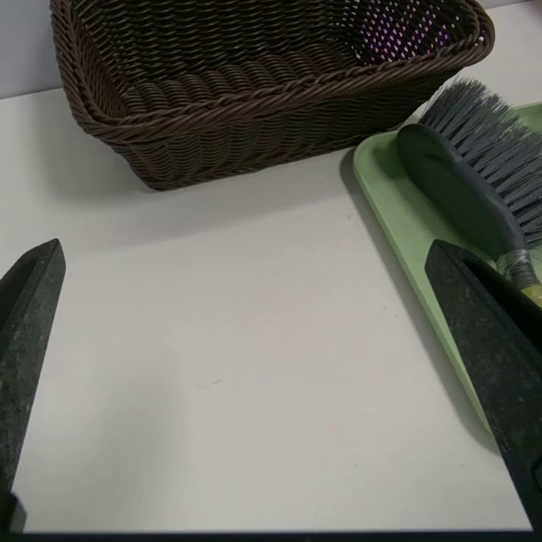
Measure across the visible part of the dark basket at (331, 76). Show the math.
Physical span ≈ 26.7 cm
Opposite edges: (66, 94), (431, 94)
Span in the image = 431 - 66 = 365 px
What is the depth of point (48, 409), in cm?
31.1
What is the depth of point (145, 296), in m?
0.351
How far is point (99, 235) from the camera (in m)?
0.385
